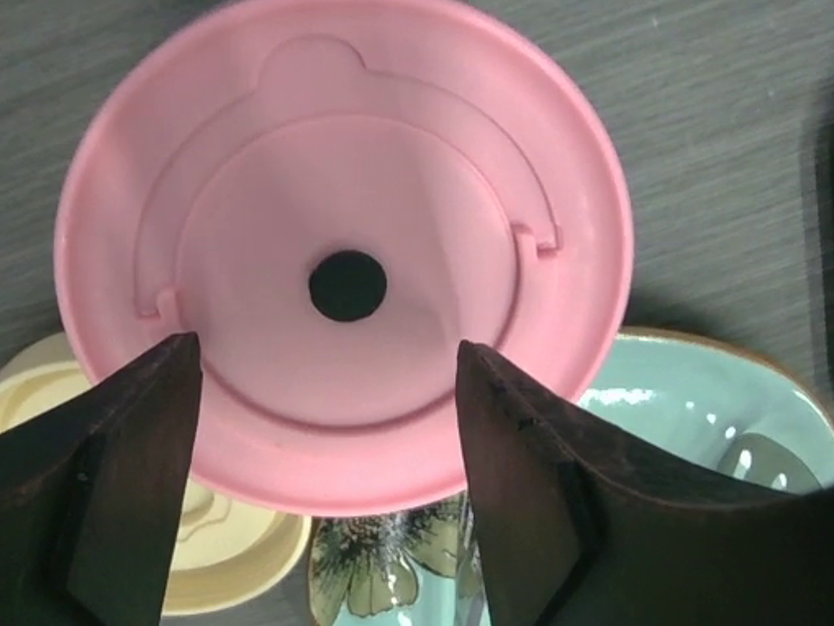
Prompt: Poking the flat pink lid seen at column 344, row 197 so it drifts toward the cream lid seen at column 208, row 566: left or right side, as the camera sees it?
Response: right

Prompt: If the arm adds an item to the right end of the row formed by the flat pink lid seen at column 344, row 197 and the cream lid seen at column 208, row 566, which one does it go next to, the cream lid seen at column 208, row 566 or the flat pink lid seen at column 344, row 197?
Response: the flat pink lid

Prompt: Does reaching the flat pink lid seen at column 344, row 197 with the camera take a longer move than reaching the cream lid seen at column 208, row 566?
Response: no

